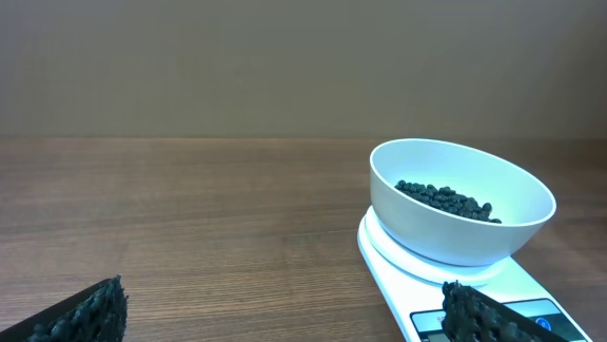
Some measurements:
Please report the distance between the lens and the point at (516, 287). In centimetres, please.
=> about 31.6cm
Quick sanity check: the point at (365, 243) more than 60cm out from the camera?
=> no
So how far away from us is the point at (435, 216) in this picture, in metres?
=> about 0.270m
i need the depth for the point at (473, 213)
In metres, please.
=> about 0.352m
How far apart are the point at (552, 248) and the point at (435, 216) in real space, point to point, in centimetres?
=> about 25.0cm
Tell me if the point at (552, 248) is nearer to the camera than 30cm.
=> no
